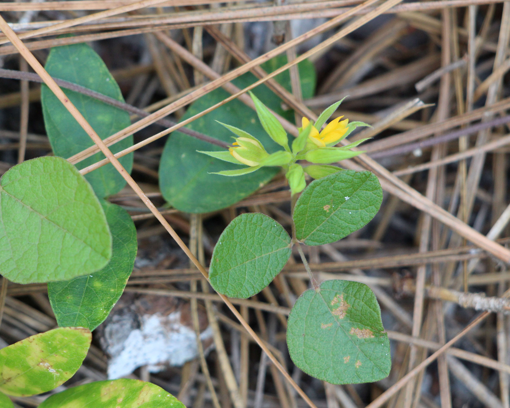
The depth of the white debris on ground at pixel x=151, y=334 is 13.2 centimeters.
The camera is separated from the green leaf at pixel x=199, y=167 by 13.0 centimeters.
For the green leaf at pixel x=199, y=167, the width is 2.7 centimeters.
Lengthwise, the white debris on ground at pixel x=151, y=334 comes in at around 2.8 centimeters.
The leaf with brown spot at pixel x=343, y=336 is approximately 2.3 centimeters in width.
